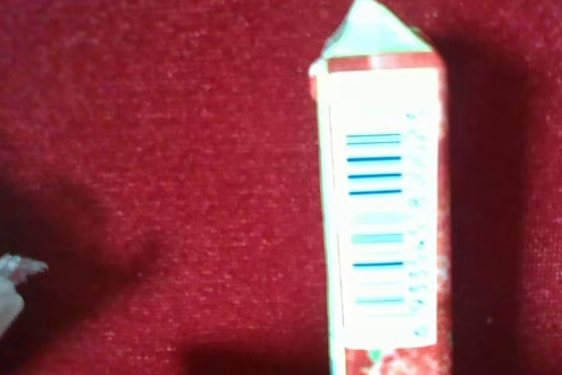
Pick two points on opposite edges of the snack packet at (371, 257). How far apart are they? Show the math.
Actual size ≈ 1.6 cm
Edge pixels: (327, 259), (448, 255)
Size in the image = √((448 - 327)² + (259 - 255)²) = 121 px
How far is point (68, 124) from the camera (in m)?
0.119
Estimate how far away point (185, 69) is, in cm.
11.4
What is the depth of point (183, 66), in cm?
11.3
